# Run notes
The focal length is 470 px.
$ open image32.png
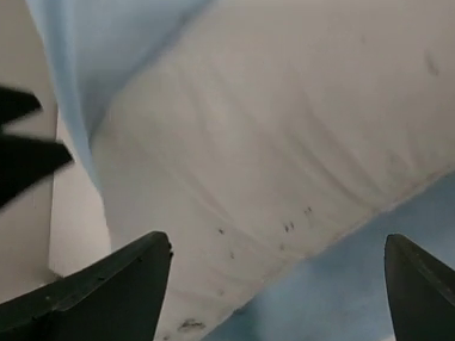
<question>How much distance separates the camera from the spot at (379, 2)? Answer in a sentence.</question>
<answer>Along the camera's viewing axis, the spot at (379, 2) is 20.5 cm out.</answer>
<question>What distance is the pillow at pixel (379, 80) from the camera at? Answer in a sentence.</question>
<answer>The depth of the pillow at pixel (379, 80) is 20.9 cm.</answer>
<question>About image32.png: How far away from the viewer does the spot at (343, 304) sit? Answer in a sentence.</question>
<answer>From the lens, the spot at (343, 304) is about 38.4 cm away.</answer>
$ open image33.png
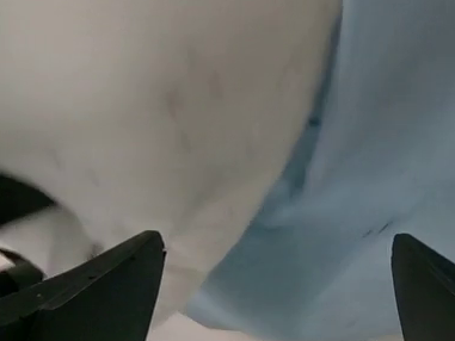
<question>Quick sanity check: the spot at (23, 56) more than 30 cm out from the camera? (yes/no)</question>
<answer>no</answer>
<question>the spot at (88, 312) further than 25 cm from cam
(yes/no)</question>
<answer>no</answer>
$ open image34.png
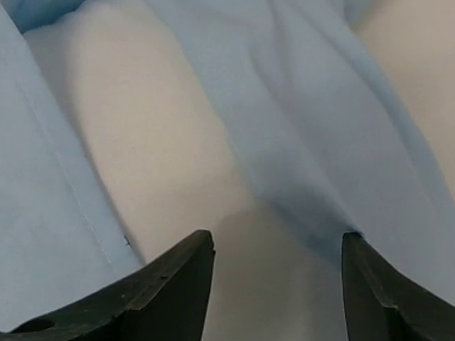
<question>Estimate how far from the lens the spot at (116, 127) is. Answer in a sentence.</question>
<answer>As far as I can tell, the spot at (116, 127) is 17.1 cm from the camera.</answer>
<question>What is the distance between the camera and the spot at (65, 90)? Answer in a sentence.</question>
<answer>The spot at (65, 90) appears at a camera distance of 17.1 cm.</answer>
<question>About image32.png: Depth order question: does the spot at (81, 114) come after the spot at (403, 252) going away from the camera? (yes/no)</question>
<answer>yes</answer>
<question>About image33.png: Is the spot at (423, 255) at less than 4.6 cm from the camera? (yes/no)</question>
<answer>no</answer>
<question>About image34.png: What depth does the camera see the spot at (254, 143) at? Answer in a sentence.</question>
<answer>The scene depth at the spot at (254, 143) is 16.3 cm.</answer>
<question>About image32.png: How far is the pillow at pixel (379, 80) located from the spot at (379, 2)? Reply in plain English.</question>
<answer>Straight-line distance, the pillow at pixel (379, 80) to the spot at (379, 2): 3.4 cm.</answer>
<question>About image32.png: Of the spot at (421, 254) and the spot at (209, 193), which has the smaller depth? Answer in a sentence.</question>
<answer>The nearer to the camera, of the spot at (421, 254) and the spot at (209, 193), is the spot at (421, 254).</answer>
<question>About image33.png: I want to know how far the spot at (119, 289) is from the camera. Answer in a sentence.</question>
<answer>The camera sees the spot at (119, 289) at a depth of 11.7 cm.</answer>
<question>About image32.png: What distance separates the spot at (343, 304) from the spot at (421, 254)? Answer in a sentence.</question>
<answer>The direct distance between the spot at (343, 304) and the spot at (421, 254) works out to 28.9 cm.</answer>
